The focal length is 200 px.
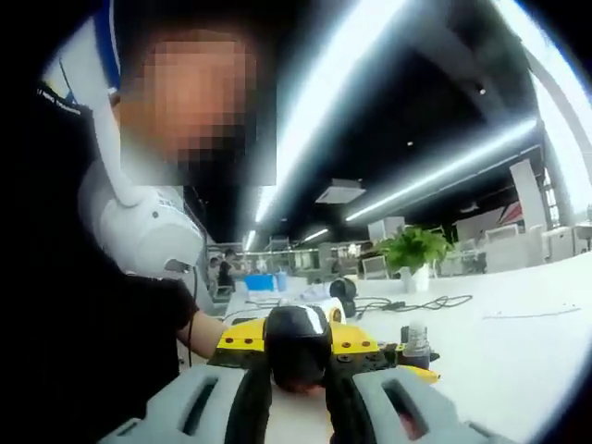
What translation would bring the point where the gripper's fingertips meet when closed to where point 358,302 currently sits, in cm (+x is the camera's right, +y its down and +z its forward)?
(21.2, 26.0, 63.2)

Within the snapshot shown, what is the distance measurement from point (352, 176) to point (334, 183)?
16.70 inches

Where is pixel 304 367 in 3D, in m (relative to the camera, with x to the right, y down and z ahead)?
(0.000, 0.068, 0.077)

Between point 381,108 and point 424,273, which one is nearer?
point 424,273

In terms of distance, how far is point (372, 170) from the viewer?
11.995ft

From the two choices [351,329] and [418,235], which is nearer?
[351,329]

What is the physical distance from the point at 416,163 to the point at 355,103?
1971mm

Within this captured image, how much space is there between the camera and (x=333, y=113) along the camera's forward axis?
7.485 feet

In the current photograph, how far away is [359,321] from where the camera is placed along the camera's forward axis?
1.693 feet

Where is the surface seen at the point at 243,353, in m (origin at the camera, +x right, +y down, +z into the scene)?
(-0.026, 0.054, 0.068)

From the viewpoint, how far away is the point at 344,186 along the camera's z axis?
4.07 m

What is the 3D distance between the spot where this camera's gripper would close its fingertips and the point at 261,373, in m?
0.07

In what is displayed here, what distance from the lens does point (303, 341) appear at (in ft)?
0.26

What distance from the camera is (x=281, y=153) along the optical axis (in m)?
2.98

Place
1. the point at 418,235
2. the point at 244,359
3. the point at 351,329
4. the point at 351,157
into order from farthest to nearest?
the point at 351,157, the point at 418,235, the point at 351,329, the point at 244,359

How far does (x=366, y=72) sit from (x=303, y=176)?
2.50 m

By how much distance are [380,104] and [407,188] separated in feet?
7.85

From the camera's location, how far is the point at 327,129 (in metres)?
2.59

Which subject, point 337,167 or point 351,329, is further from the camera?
point 337,167

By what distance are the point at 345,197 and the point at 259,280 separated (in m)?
3.51

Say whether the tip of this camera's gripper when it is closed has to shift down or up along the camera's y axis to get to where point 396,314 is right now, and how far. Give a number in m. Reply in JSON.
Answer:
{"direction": "down", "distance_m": 0.209}

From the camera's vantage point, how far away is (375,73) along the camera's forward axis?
1.57 metres

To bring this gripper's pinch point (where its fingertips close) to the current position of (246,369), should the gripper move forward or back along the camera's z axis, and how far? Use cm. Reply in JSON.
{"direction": "back", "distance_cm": 7.0}

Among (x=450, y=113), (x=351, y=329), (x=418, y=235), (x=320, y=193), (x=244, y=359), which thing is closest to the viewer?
(x=244, y=359)

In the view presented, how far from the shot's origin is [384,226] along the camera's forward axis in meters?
4.75

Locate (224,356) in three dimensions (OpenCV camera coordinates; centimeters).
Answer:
(-3.4, 5.4, 6.4)

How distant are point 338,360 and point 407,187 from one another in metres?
4.59
